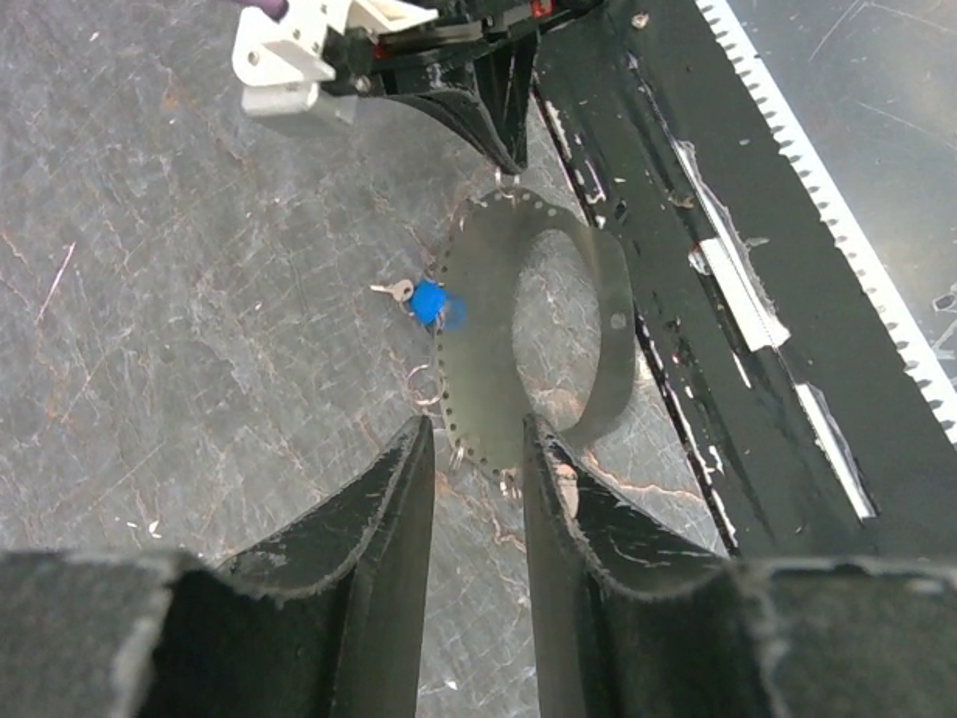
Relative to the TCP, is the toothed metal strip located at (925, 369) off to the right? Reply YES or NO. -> YES
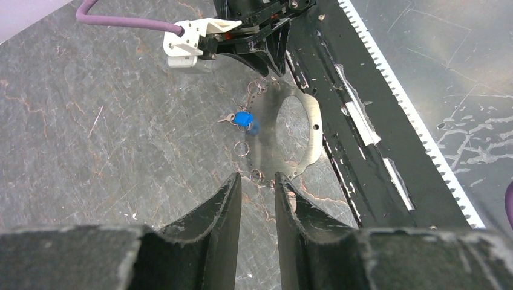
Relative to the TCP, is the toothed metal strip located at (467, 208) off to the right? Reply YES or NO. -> YES
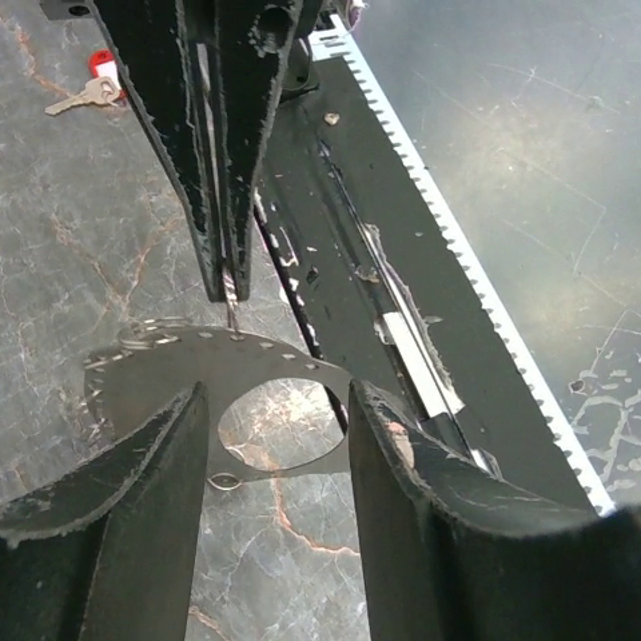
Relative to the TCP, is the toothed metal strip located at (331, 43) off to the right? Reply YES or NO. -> YES
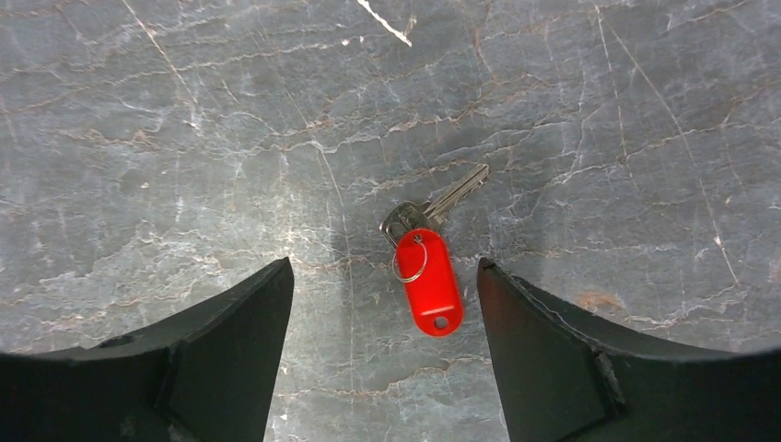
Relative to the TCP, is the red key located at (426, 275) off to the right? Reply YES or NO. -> YES
